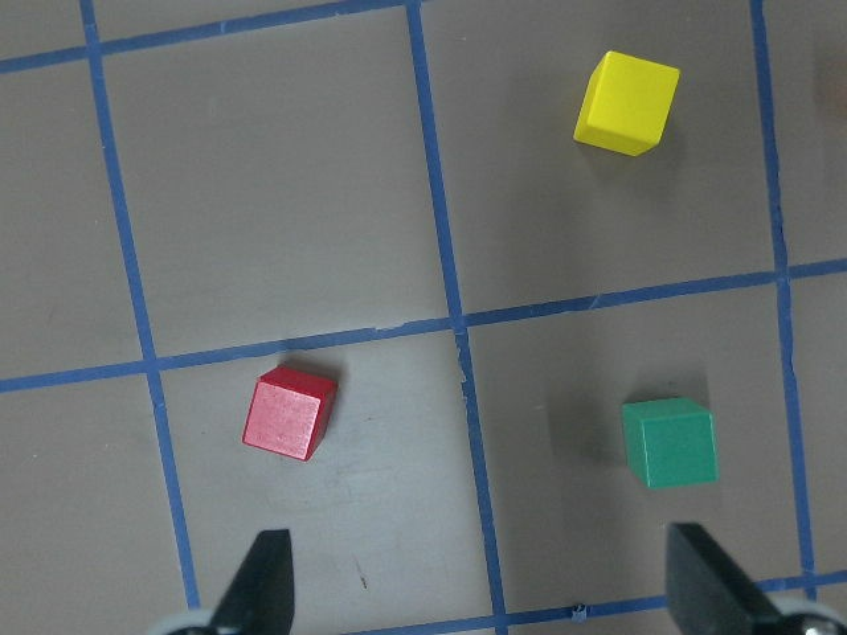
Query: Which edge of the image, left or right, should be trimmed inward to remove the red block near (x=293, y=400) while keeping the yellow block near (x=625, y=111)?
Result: left
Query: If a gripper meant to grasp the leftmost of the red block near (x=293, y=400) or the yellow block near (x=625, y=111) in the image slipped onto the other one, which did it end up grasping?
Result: the yellow block
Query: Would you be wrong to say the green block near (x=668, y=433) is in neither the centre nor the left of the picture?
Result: no
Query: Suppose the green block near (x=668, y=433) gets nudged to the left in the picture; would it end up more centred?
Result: yes
